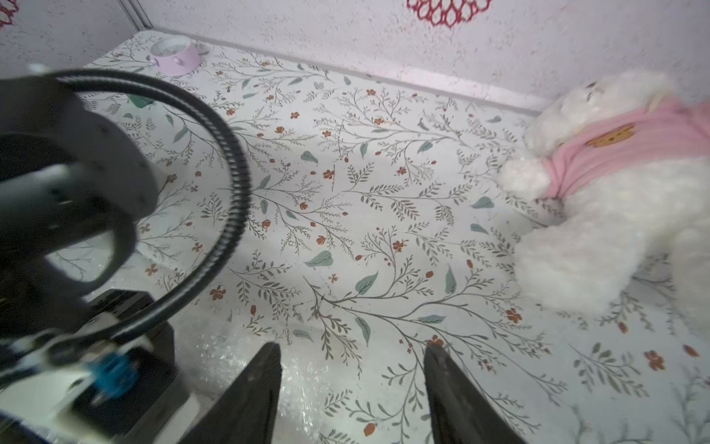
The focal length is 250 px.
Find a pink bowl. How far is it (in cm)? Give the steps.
Position in the image: (175, 56)
Edges: (154, 65), (196, 47)
Size in the image = √((196 − 154)² + (65 − 47)²) = 46 px
Physical size ≈ 8.6 cm
Distance from the camera = focal length × physical size / size in the image = 250 × 8.6 / 46 = 46.7 cm
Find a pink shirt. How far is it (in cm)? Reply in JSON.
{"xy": [632, 152], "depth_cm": 26.1}
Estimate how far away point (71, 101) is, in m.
0.116
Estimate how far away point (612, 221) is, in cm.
24.4
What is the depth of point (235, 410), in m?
0.064
